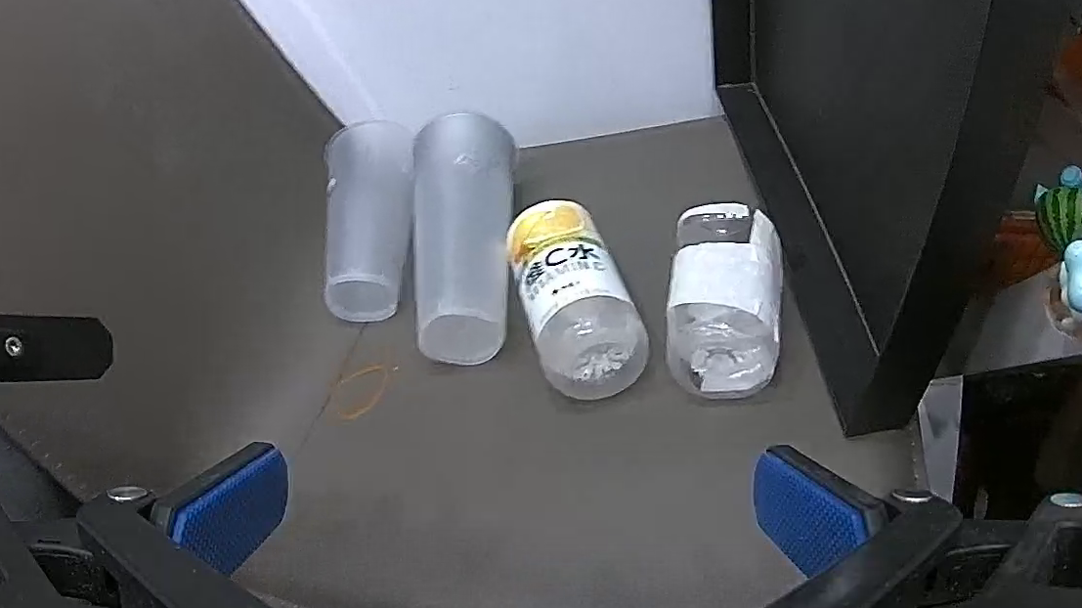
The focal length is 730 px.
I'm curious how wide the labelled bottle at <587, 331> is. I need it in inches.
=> 2.1 inches
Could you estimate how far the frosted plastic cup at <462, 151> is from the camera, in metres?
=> 0.492 metres
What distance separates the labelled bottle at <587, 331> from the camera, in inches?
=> 14.4 inches
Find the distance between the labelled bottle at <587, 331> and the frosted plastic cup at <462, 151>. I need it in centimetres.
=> 18.5 centimetres
